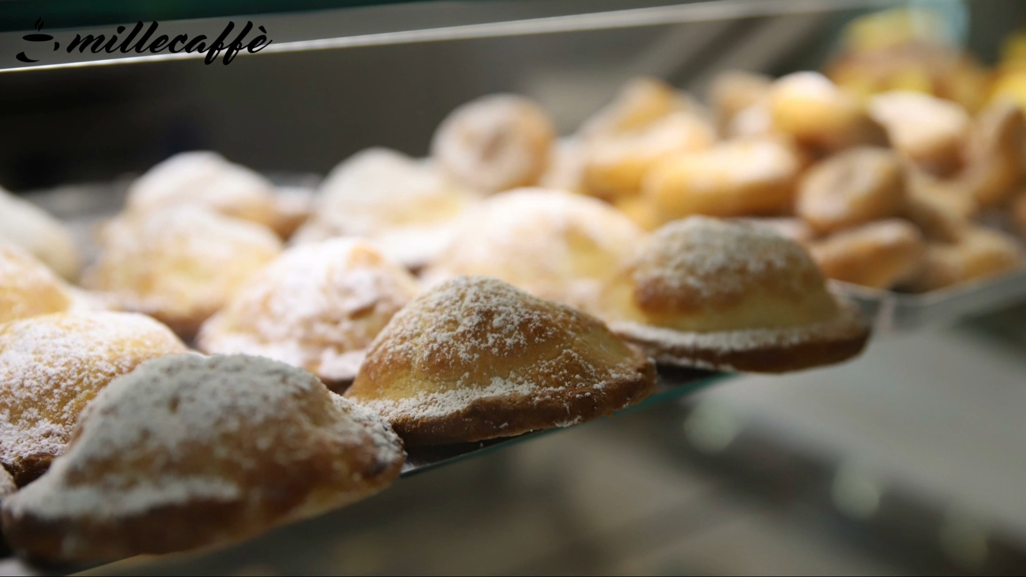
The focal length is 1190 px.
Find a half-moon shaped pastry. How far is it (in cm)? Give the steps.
Pixel: (494, 366)
Endpoints: (361, 368), (651, 363)
Size in the image = sqrt((651 - 361)**2 + (368 - 363)**2) = 290 px
Physical size ~ 8.8 cm
Depth = focal length * physical size / size in the image = 1190 * 8.8 / 290 = 36.1 cm
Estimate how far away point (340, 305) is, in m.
0.419
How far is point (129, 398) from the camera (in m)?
0.311
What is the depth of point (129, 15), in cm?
34.2
